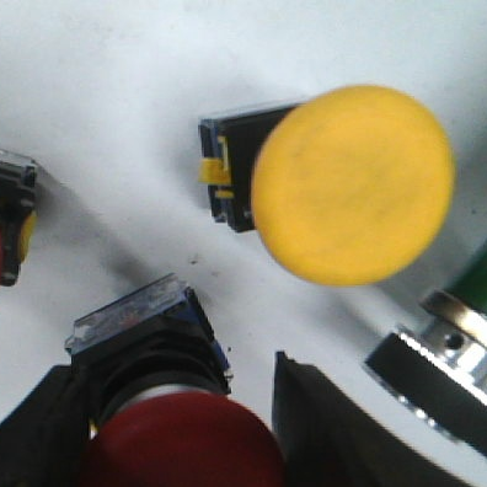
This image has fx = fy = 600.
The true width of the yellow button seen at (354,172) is 3.7 centimetres.
